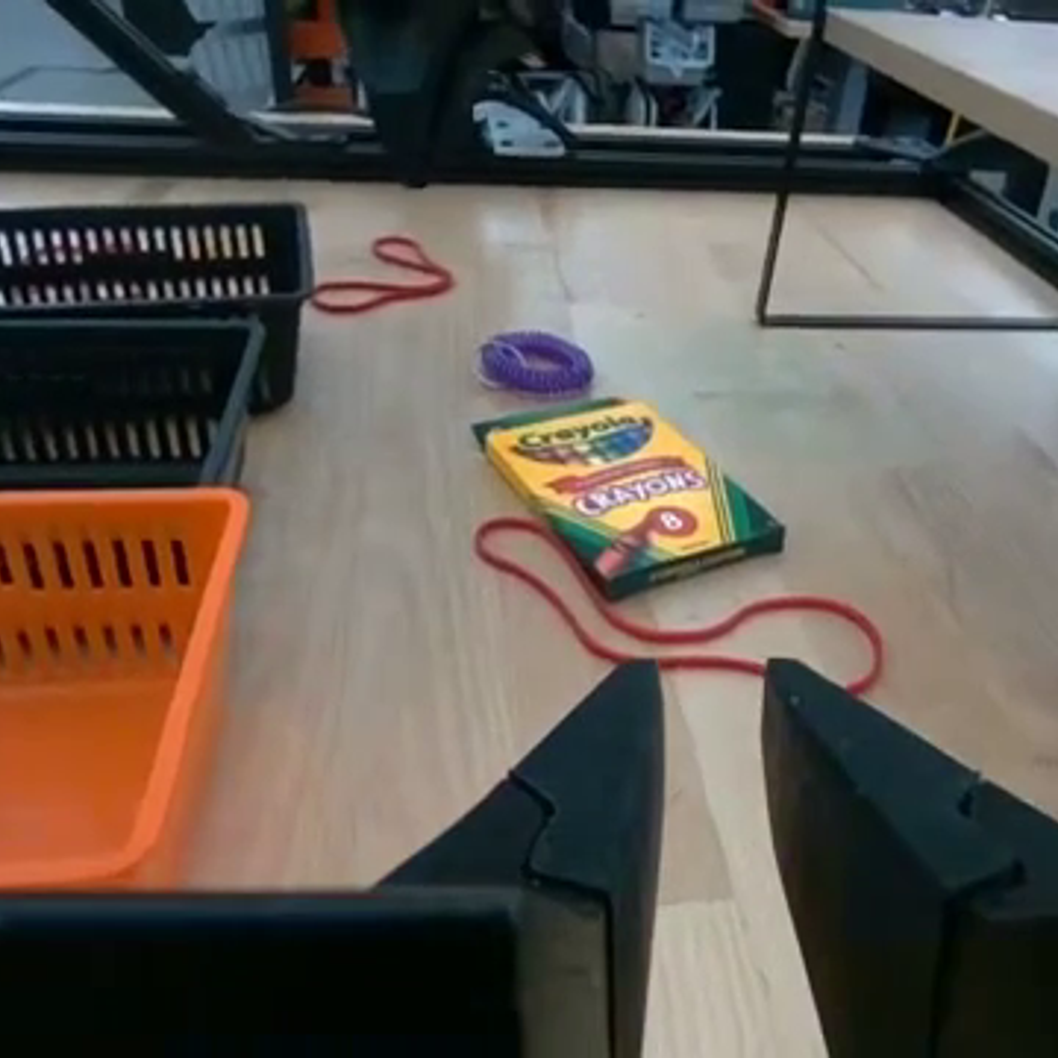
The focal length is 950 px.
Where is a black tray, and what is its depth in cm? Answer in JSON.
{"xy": [77, 263], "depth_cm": 41.7}
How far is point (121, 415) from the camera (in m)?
0.331
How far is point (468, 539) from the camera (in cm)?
32.7
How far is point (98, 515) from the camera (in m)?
0.233
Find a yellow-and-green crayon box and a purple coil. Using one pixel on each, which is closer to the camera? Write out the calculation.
Yellow-and-green crayon box: pixel (653, 518), depth ~ 32.5 cm
Purple coil: pixel (536, 365), depth ~ 43.2 cm
Comparison: 32.5 < 43.2
Closer to the camera: yellow-and-green crayon box
